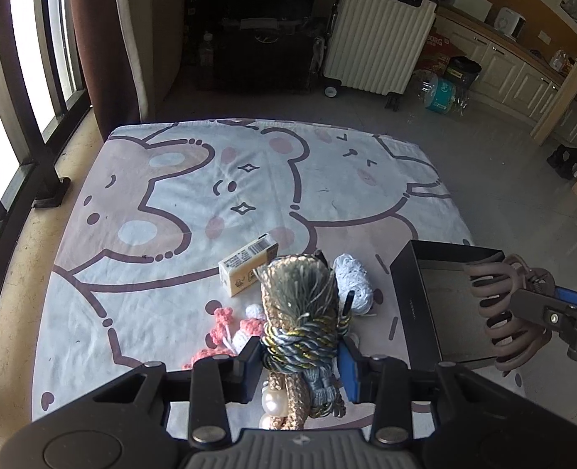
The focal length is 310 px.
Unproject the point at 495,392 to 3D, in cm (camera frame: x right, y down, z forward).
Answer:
(6.0, 4.4, 6.6)

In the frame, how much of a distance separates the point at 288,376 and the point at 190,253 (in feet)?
1.045

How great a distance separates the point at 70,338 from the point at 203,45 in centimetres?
96.9

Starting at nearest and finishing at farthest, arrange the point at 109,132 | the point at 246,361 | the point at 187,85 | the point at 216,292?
the point at 246,361 < the point at 216,292 < the point at 109,132 < the point at 187,85

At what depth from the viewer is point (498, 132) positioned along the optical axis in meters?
1.387

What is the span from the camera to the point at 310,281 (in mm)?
128

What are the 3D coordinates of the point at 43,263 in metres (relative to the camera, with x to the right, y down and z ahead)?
(-0.434, 0.035, 0.420)

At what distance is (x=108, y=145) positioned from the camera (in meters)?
0.543

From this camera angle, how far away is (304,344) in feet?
0.400

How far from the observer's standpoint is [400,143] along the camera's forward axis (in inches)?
26.24

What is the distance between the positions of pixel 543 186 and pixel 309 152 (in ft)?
4.453

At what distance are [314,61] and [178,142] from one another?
27.45 inches

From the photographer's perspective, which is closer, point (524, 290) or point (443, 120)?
point (524, 290)

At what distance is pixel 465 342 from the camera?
383 mm

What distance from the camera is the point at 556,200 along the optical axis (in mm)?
1114

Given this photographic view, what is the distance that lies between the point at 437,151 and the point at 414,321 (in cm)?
89.4

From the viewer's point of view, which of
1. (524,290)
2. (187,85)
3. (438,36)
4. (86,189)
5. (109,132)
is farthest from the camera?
(438,36)

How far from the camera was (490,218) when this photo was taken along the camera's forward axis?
863mm

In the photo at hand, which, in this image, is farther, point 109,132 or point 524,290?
point 109,132

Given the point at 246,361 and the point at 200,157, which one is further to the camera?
the point at 200,157

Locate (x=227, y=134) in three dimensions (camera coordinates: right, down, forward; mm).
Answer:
(-118, -196, 579)

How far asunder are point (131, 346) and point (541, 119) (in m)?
2.429

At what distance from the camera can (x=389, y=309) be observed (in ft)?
1.314
